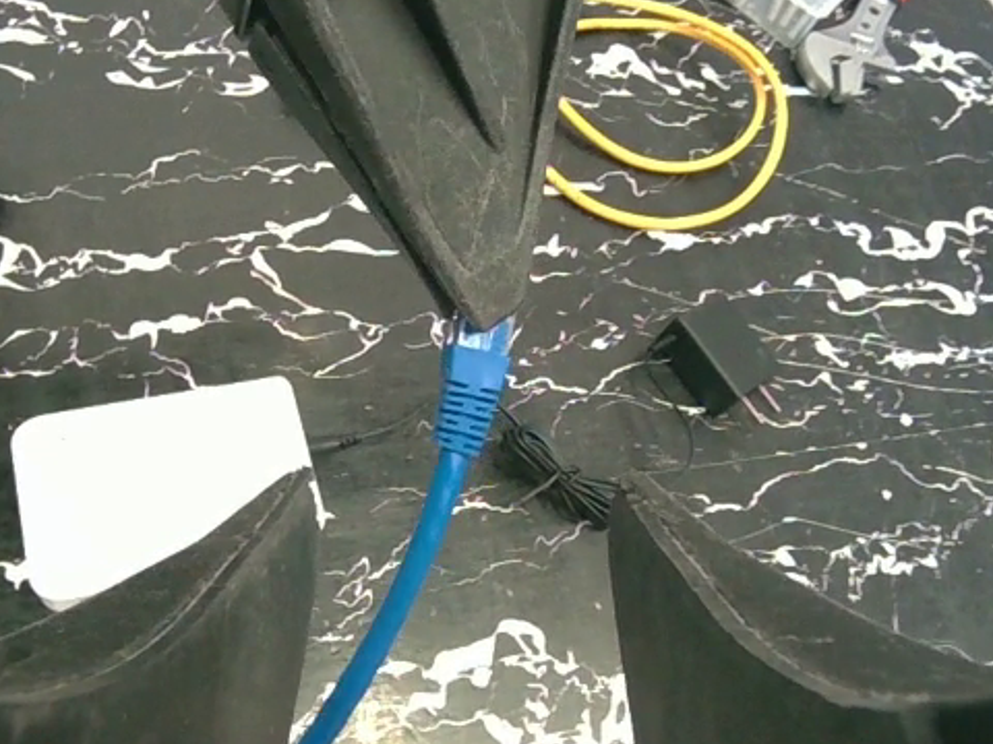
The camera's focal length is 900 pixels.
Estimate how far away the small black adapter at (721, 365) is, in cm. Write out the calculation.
True size ≈ 4.2 cm
Edge pixels: (692, 396), (752, 333)
Size in pixels = √((752 - 692)² + (396 - 333)²) = 87 px
Distance from the camera = focal length × true size / size in pixels = 900 × 4.2 / 87 = 43.4 cm
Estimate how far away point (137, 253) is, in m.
0.39
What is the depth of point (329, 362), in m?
0.39
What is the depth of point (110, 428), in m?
0.33
